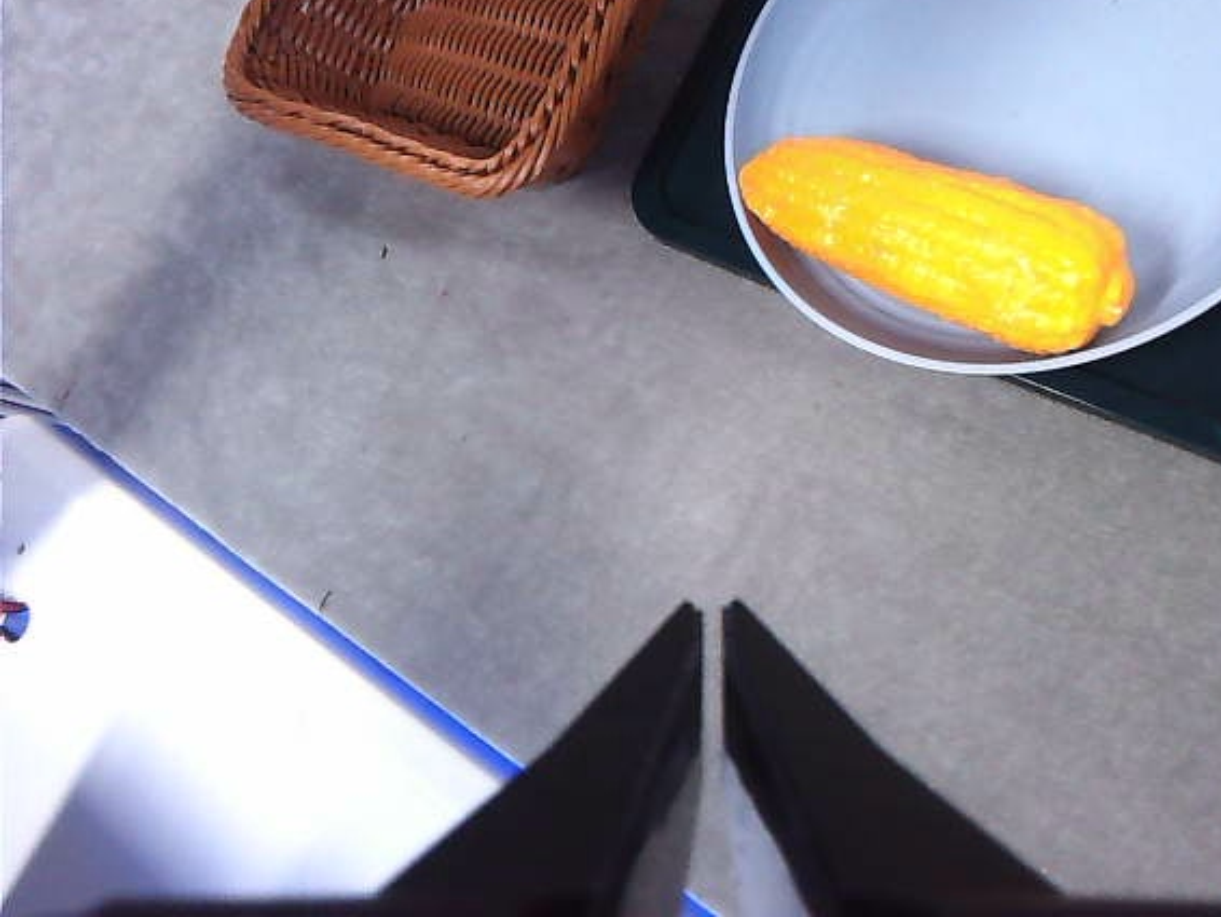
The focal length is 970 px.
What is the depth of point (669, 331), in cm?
37.9
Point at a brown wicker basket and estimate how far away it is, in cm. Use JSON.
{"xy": [454, 52], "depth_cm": 45.1}
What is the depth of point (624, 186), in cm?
40.6
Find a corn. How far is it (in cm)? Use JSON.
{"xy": [1019, 264], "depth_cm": 27.9}
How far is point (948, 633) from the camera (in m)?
0.311
